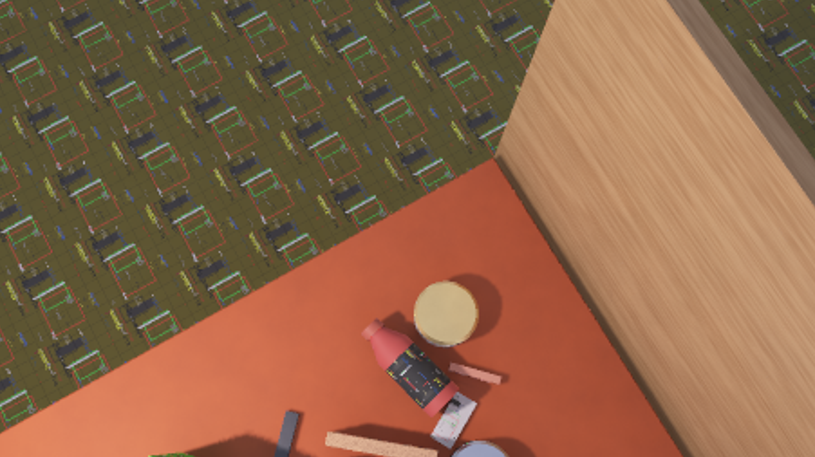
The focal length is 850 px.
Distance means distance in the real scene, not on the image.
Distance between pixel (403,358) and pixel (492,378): 12.6 cm
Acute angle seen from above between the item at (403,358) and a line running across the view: 45 deg
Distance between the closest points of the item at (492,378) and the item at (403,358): 1.2 cm
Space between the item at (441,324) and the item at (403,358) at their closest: 1.5 cm
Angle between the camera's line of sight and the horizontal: 77 deg
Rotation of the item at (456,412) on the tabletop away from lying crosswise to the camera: 59 deg
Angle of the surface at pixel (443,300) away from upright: 90 deg
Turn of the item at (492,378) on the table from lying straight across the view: 15 deg
